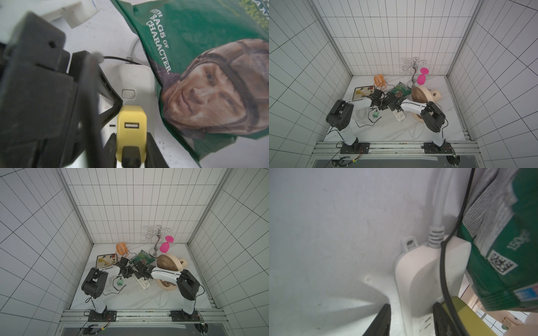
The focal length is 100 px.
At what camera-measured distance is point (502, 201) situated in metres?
0.06

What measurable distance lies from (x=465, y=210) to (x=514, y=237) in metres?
0.04

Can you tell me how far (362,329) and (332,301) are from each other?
0.149 feet

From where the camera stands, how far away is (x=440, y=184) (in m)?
0.06

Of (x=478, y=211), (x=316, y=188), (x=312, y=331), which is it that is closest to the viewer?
(x=316, y=188)

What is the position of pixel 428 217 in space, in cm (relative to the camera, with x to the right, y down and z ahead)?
(1.9, -2.5, 7.4)

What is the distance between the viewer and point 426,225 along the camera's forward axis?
7.7cm

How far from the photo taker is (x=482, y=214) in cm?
8.1

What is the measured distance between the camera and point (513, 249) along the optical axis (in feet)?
0.21

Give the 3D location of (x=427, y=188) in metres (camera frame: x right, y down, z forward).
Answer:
(0.016, -0.039, 0.063)

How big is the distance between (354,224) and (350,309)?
0.06m

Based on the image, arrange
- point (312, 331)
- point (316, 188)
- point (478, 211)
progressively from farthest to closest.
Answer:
1. point (478, 211)
2. point (312, 331)
3. point (316, 188)

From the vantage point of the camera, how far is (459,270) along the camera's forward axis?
101 millimetres

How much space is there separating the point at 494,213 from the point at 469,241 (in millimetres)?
31

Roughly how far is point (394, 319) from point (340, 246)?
0.10 m

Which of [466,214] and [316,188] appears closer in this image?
[316,188]

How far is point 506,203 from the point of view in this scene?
61mm

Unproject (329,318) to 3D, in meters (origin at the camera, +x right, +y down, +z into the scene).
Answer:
(-0.050, 0.042, 0.065)

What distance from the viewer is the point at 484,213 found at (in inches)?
3.14

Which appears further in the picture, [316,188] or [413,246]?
[413,246]

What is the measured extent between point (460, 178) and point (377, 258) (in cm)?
8.8

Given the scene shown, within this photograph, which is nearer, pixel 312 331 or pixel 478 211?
pixel 312 331

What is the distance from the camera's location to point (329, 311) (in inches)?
2.48
